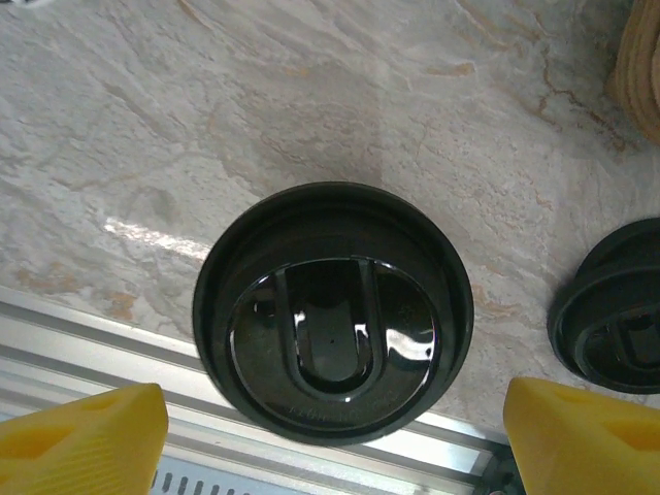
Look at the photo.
What's the hand-relative offset to the black lid located at column 332, row 325? Answer: Estimate: 0.1 centimeters to the left, 0.4 centimeters up and 2.3 centimeters forward.
